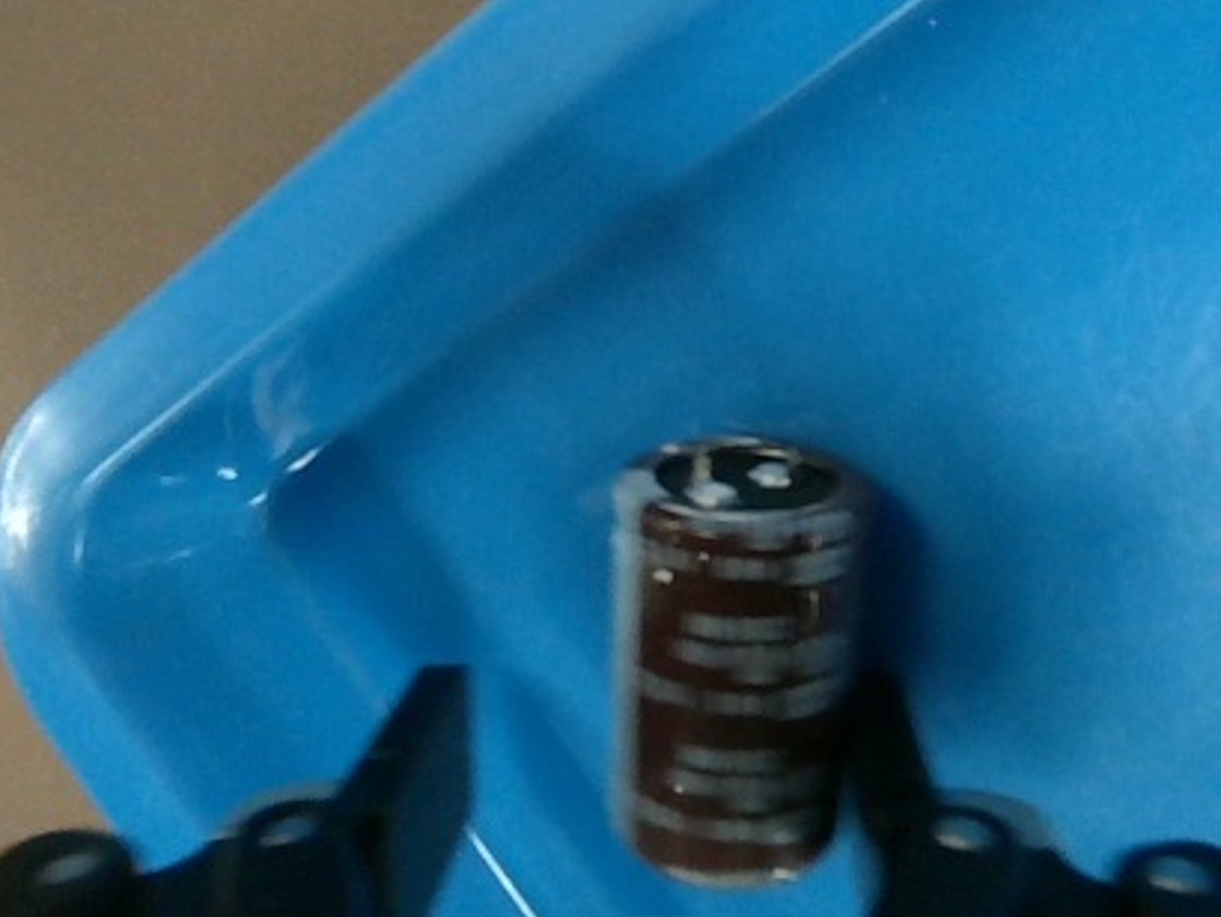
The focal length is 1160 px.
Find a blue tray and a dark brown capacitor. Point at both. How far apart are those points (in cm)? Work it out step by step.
Blue tray: pixel (507, 108), depth ~ 11.7 cm
Dark brown capacitor: pixel (740, 659), depth ~ 12.4 cm
Difference in the image plane ~ 6.2 cm
Depth difference = 12.4 - 11.7 = 0.7 cm
Distance = sqrt(difference in the image plane**2 + depth difference**2) = sqrt(6.2**2 + 0.7**2) = 6.2 cm
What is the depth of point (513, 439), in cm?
15.8
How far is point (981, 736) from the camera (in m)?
0.15
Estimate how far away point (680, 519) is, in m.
0.12
